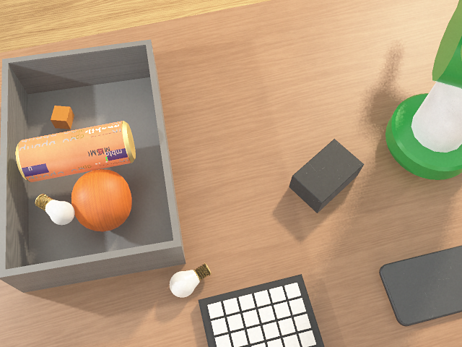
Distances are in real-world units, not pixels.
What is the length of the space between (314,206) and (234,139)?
0.489ft

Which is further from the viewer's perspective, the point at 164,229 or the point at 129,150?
the point at 164,229

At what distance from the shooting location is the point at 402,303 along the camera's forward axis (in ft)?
1.916

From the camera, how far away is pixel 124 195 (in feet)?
1.909

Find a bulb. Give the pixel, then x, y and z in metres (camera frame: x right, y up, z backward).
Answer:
[55,209], at (-0.202, -0.041, -0.558)

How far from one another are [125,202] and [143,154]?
10.8 centimetres

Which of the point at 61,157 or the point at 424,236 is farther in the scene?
the point at 424,236

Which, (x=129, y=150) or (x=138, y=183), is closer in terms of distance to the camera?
(x=129, y=150)

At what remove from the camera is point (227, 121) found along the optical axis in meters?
0.701

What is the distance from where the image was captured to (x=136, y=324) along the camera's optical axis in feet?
1.889

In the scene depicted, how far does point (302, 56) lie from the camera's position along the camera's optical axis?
29.71 inches

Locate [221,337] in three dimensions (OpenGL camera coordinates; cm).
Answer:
(-1.1, -18.8, -55.5)

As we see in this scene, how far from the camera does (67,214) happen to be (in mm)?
560

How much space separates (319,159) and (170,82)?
257mm

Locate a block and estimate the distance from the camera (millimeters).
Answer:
(62, 117), 670 millimeters

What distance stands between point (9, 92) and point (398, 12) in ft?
2.004

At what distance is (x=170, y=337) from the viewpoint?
571 millimetres

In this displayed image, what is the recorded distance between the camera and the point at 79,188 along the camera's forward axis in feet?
1.872

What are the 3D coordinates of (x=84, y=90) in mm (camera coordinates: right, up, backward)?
(-217, 122, -716)
